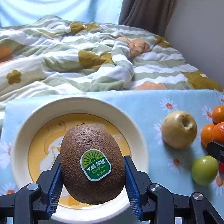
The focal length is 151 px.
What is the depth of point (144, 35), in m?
0.978
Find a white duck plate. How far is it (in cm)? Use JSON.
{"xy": [17, 146], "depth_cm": 19.3}
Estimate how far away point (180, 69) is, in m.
0.730
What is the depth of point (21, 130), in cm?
20.5
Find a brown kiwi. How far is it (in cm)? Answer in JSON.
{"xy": [92, 163], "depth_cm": 9.1}
